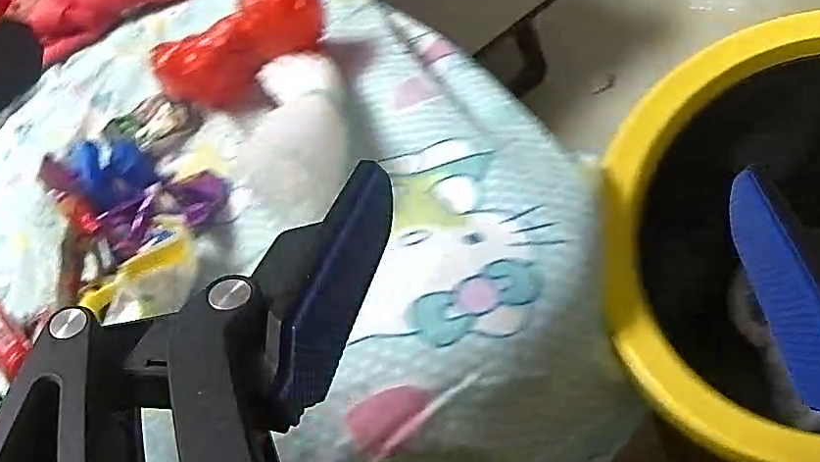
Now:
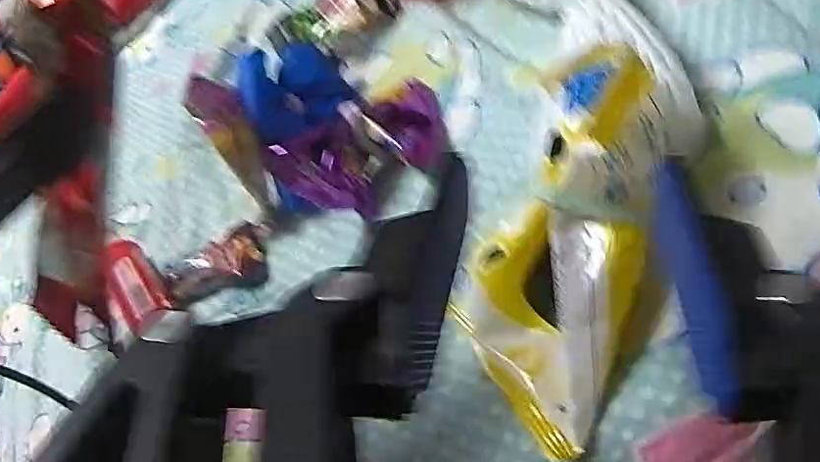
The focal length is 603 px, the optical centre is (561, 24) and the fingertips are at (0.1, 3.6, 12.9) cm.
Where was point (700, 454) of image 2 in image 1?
[392, 421]
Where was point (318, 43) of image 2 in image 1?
[138, 142]
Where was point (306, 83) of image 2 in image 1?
[126, 171]
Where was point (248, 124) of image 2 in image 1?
[85, 199]
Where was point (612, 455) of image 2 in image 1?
[323, 421]
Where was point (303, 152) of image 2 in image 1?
[124, 224]
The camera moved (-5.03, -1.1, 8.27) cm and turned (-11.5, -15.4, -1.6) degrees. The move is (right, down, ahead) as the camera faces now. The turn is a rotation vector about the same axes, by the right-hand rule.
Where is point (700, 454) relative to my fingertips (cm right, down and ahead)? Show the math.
In image 1: (392, 421)
Lens distortion: large, but it has little effect on this depth
Corrected for the turn = (392, 421) rotated by (11.5, 15.4, 1.6) degrees = (559, 253)
Parallax in y = 253 − 454 = -201 px
Pixels from centre = 253 − 24 = 229 px
Depth = (focal length × move down − pixels from centre × move ahead) ÷ parallax = (603 × (-1.1) − 229 × 8.27) ÷ (-201) = (-663.3 − 1893.83) ÷ (-201) = -2557.13 ÷ (-201) = 12.7 cm
Right of the camera ≈ 3.7 cm
Down from the camera ≈ 11.4 cm
From the fingertips = (right, down, depth) − fingertips = (3.7, 11.4, 12.7) − (0.1, 3.6, 12.9) = (3.6, 7.8, -0.2) cm
Between the fingers? no
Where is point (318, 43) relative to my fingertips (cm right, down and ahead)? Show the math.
In image 1: (138, 142)
Lens distortion: too large to triangulate
Depth by eye ≈ 31.2 cm
Right of the camera ≈ -13.3 cm
Down from the camera ≈ 1.1 cm
From the fingertips = (right, down, depth) − fingertips = (-13.3, 1.1, 31.2) − (0.1, 3.6, 12.9) = (-13.4, -2.5, 18.3) cm
Between the fingers? no
